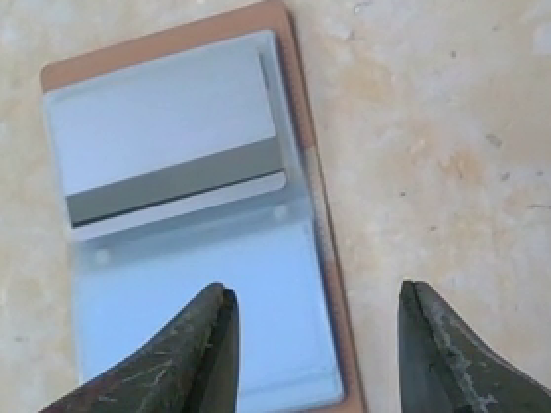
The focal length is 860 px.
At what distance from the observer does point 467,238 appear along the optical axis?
0.950 feet

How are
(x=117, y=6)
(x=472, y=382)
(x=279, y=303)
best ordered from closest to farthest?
(x=472, y=382) → (x=279, y=303) → (x=117, y=6)

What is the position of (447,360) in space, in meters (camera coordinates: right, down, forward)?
(0.021, 0.019, 0.105)

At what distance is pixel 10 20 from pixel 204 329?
0.281 meters

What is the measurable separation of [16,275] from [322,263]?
126 mm

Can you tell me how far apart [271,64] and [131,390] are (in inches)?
8.79

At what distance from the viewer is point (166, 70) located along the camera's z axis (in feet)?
1.054

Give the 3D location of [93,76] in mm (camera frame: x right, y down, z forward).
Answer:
(-71, -52, 342)

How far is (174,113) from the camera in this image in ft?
1.042

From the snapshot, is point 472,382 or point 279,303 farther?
point 279,303

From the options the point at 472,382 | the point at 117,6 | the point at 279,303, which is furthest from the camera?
the point at 117,6

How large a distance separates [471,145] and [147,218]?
0.120 metres

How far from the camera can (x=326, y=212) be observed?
306mm

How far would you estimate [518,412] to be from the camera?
8.9cm

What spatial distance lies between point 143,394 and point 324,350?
197 mm

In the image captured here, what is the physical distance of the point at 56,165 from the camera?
0.331 meters

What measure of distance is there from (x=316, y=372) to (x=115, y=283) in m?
0.084

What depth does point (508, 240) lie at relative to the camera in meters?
0.285

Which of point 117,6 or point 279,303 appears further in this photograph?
point 117,6

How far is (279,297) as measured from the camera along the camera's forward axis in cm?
29.7

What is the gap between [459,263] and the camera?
0.949ft

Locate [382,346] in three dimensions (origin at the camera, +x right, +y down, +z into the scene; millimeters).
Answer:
(37, 48, 294)
